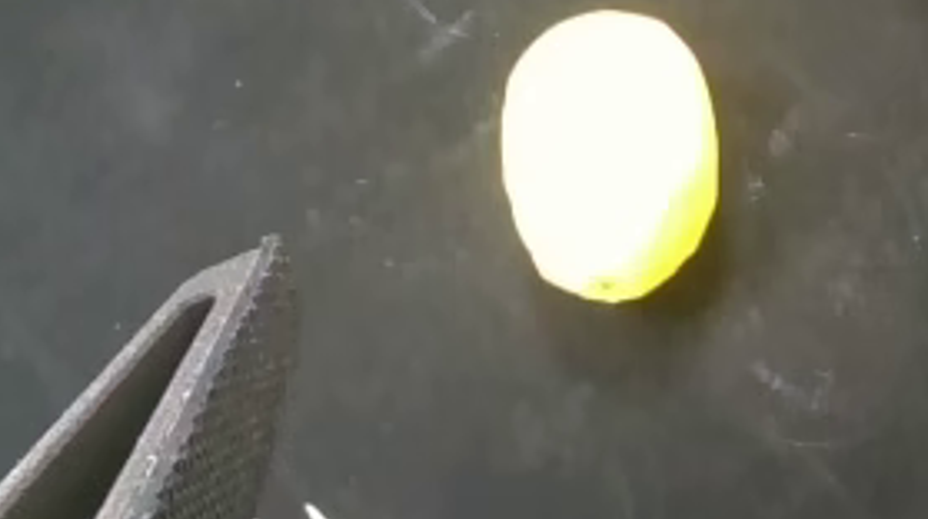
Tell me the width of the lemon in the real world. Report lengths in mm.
61 mm.

